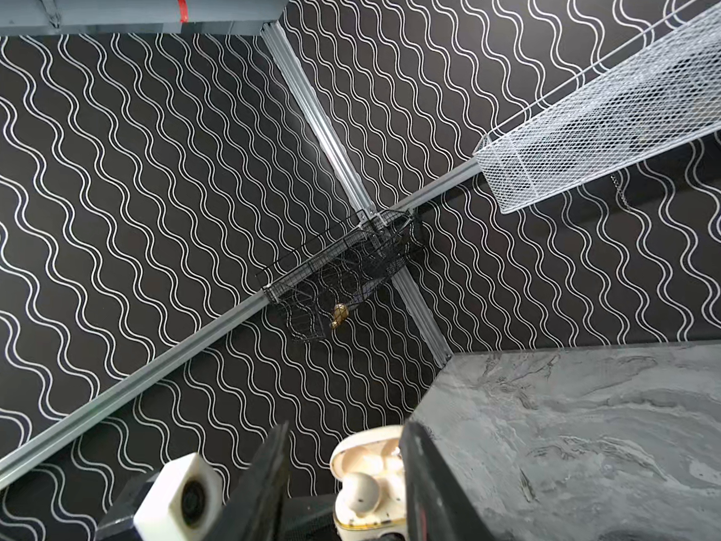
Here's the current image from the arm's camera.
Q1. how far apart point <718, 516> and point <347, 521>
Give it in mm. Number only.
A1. 421

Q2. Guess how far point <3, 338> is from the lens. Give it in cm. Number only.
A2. 42.3

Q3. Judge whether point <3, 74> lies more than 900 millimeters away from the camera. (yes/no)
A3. no

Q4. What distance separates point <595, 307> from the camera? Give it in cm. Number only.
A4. 64.3

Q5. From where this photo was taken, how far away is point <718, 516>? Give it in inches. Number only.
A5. 13.7

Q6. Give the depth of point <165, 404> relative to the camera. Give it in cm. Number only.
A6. 52.7

